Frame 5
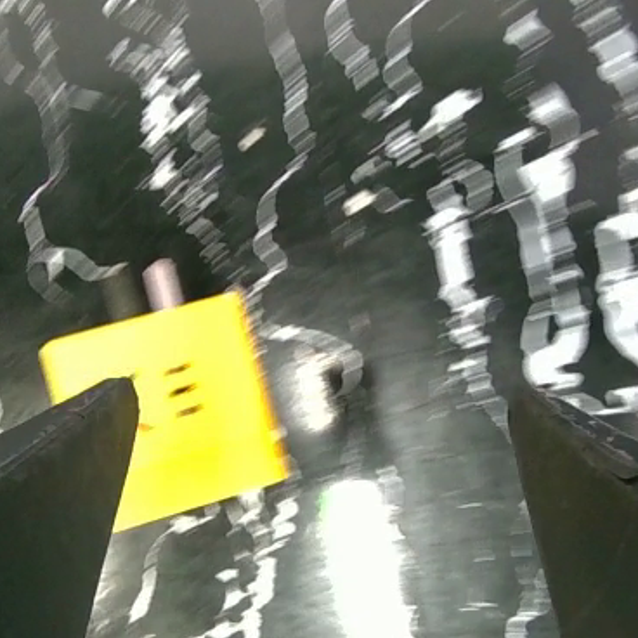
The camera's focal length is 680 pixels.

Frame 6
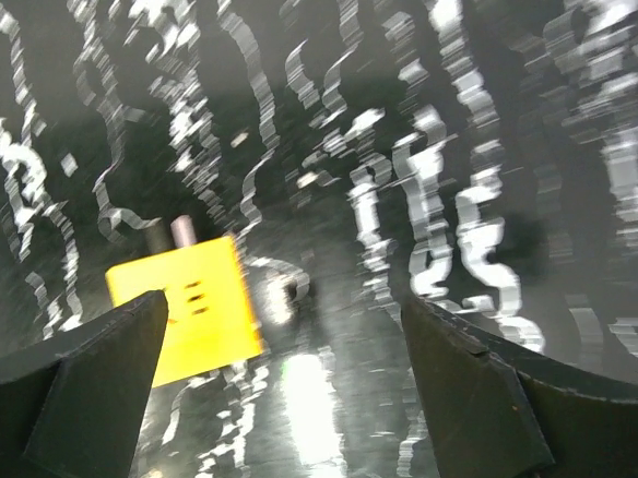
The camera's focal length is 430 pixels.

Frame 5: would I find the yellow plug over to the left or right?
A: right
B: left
B
